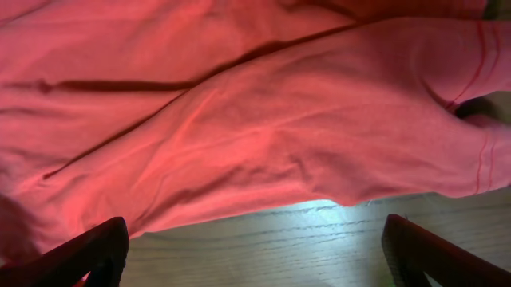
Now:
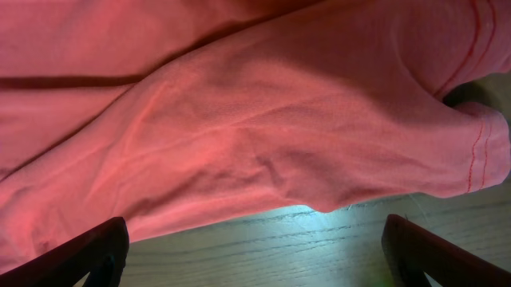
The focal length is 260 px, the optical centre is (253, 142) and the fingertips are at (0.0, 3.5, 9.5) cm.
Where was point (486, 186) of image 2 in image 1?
[493, 188]
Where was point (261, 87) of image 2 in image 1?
[299, 96]
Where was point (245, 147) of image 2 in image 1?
[280, 147]
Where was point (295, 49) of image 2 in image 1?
[330, 66]
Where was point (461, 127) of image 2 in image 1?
[469, 135]
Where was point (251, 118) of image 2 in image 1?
[288, 122]
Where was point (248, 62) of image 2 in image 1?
[290, 75]
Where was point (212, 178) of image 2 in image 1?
[248, 173]
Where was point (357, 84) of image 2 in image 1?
[381, 96]
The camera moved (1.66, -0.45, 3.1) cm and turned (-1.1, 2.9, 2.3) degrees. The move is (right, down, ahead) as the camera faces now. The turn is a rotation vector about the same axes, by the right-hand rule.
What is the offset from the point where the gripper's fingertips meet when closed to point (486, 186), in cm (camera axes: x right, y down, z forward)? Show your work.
In image 1: (493, 188)
Lens distortion: small
Without the rotation = (493, 188) rotated by (1.1, -2.9, -2.3) degrees = (471, 172)
Shift in x = 471 - 486 = -15 px
Pixels from centre = 471 - 253 = 218 px
Depth = (focal length · move right - pixels from centre · move ahead) / shift = (260 · 1.66 - 218 · 3.1) / (-15) = (431.6 - 675.8) / (-15) = -244.2 / (-15) = 16.3 cm
Right of the camera ≈ 14.8 cm
Down from the camera ≈ 2.8 cm
Offset = (right, down, depth) - fingertips = (14.8, 2.8, 16.3) - (0.0, 3.5, 9.5) = (14.8, -0.7, 6.8) cm
Is that point where the fingertips would close? no
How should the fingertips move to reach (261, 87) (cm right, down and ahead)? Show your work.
In image 1: (299, 96)
Lens distortion: small
Without the rotation = (299, 96) rotated by (1.1, -2.9, -2.3) degrees = (284, 90)
Shift in x = 284 - 261 = 23 px
Pixels from centre = 284 - 253 = 31 px
Depth = (focal length · move right - pixels from centre · move ahead) / shift = (260 · 1.66 - 31 · 3.1) / 23 = (431.6 - 96.1) / 23 = 335.5 / 23 = 14.6 cm
Right of the camera = (x - centre x) · depth / focal length = (261 - 253) · 14.6 / 260 = 0.4 cm
Down from the camera = (y - centre y) · depth / focal length = (87 - 142) · 14.6 / 260 = -3.1 cm
Offset = (right, down, depth) - fingertips = (0.4, -3.1, 14.6) - (0.0, 3.5, 9.5) = (0.4, -6.6, 5.1) cm
Is that point where the fingertips would close? no
